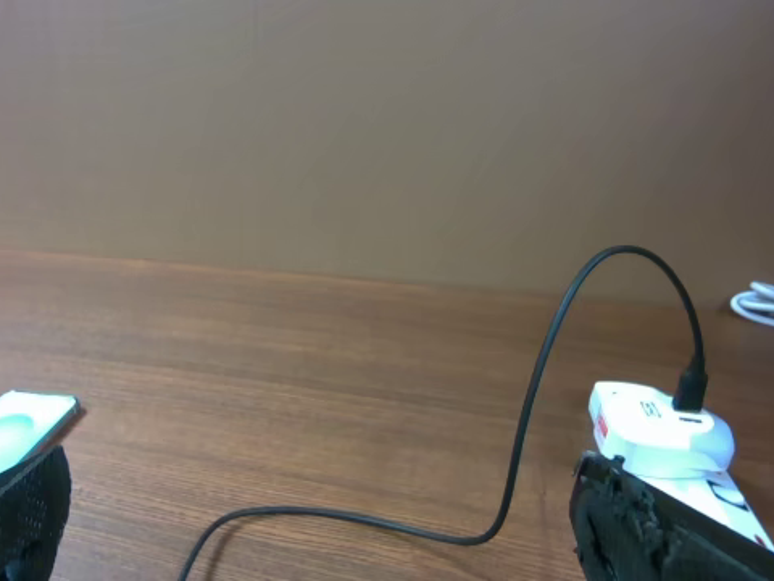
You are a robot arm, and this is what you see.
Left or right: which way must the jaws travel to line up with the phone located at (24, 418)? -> left
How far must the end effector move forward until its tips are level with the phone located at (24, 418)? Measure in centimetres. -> 23 centimetres
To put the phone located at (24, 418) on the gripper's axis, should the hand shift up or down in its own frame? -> down
